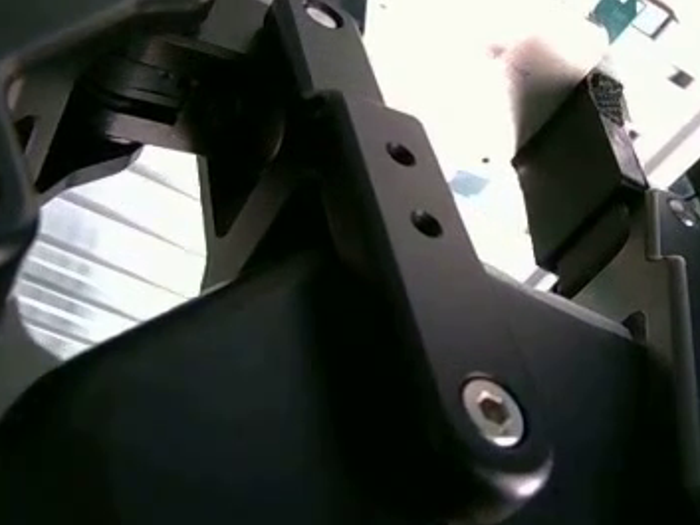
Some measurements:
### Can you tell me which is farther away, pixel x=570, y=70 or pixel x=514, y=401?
pixel x=570, y=70

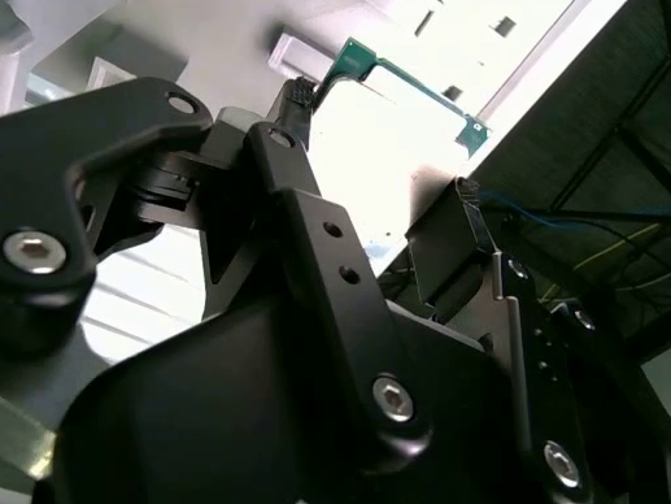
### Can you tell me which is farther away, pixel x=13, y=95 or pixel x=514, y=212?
pixel x=514, y=212

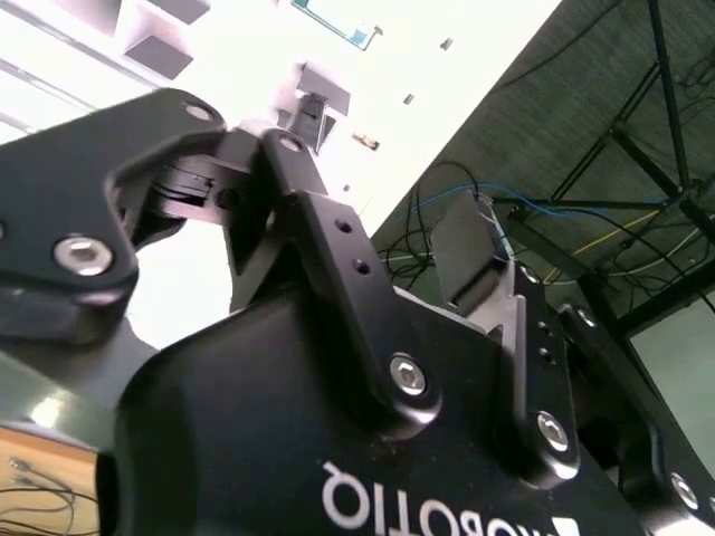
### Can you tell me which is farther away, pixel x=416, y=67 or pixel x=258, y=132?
pixel x=416, y=67

